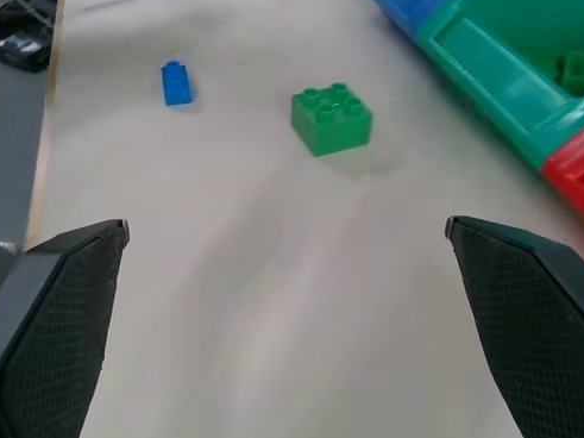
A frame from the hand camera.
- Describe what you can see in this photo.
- A green toy brick and a smaller blue one sit on a pale, smooth surface, with part of a colourful plastic container at the upper right. Two dark gripper fingers reach in from the lower left and lower right. Some dark items are partly visible beyond the surface's edge at the upper left.
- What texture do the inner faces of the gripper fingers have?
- A fine grid-like texture
- how far away is the green block @ x=333, y=119 from the camera in this shot
- Roughly 23.4 cm
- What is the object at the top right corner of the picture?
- A blue, green and red plastic container
- Check whether the distance from the camera to the spot at pixel x=520, y=187 exceeds 11 cm. Answer yes or no.
- Yes
- What's the camera depth reading for the spot at pixel x=301, y=157?
- Roughly 24.3 cm
